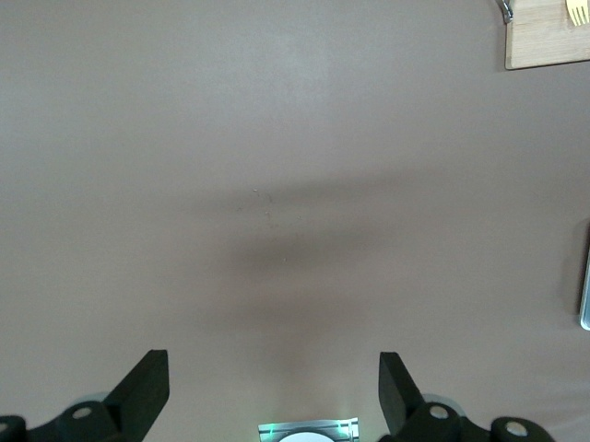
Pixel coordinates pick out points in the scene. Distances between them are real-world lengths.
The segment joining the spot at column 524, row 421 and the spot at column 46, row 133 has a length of 646 millimetres.
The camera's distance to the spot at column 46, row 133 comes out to 531 millimetres.
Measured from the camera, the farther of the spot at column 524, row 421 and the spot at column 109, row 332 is the spot at column 109, row 332.
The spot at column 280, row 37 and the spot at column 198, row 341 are 512 millimetres apart.
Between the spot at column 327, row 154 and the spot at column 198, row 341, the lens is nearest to the spot at column 327, row 154.
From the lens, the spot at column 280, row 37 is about 494 millimetres away.
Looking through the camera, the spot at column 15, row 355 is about 642 millimetres away.
